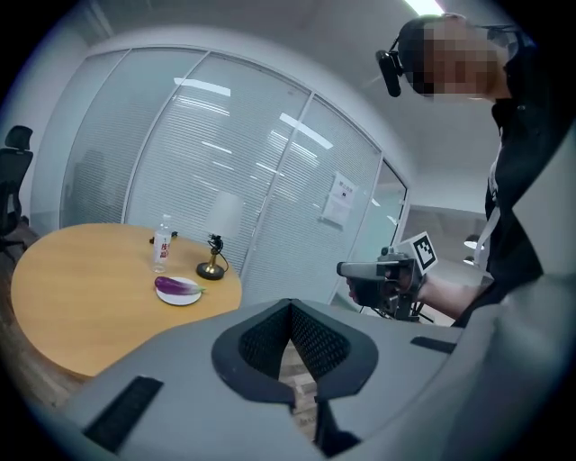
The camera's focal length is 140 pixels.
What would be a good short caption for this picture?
Gripper's view of an office table
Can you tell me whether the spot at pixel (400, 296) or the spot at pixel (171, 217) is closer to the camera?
the spot at pixel (400, 296)
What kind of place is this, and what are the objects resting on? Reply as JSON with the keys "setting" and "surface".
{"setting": "office", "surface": "round wooden table"}
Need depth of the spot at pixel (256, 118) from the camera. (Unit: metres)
0.891 m
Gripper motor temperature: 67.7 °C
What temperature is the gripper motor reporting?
67.7 °C
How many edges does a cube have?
12 edges
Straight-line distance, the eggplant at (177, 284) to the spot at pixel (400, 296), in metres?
0.582 m
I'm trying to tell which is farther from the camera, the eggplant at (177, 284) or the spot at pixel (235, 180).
the spot at pixel (235, 180)
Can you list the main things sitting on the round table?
Bottle, lamp, plate, eggplant
